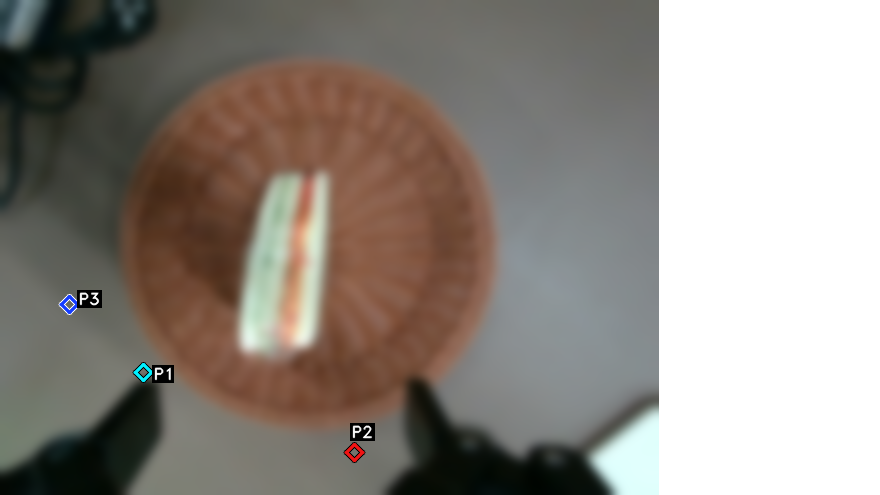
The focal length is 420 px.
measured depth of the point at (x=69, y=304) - 397 mm
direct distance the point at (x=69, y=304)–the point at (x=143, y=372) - 93 mm
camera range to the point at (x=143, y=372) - 407 mm
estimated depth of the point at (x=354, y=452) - 416 mm
